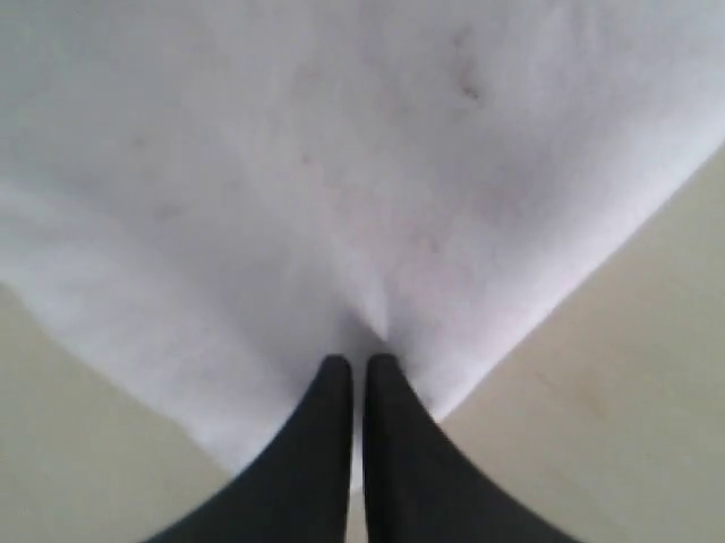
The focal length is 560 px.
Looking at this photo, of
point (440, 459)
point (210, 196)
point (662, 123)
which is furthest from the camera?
point (210, 196)

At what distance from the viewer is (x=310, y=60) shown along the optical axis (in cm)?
13.2

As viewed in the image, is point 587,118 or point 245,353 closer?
point 587,118

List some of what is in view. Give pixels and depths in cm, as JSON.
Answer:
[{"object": "T-shirt", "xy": [340, 171], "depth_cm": 13.4}]

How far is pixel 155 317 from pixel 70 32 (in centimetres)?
7.8

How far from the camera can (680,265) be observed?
116 mm

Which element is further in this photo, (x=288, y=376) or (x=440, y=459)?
(x=288, y=376)

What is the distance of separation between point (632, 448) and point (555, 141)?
7.0 centimetres

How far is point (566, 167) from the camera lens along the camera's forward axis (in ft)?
0.392

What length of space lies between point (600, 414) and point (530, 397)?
15 millimetres

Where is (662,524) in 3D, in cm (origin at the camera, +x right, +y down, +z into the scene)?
(6.7, 6.2, 12.5)

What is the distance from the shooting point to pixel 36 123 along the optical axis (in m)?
0.152

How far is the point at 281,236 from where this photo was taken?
0.460 ft

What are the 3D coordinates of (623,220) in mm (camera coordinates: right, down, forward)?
(55, -6, 118)

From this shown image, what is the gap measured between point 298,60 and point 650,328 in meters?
0.099

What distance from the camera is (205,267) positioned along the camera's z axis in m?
0.147

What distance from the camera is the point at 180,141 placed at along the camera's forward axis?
5.67 inches

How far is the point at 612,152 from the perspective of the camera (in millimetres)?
117
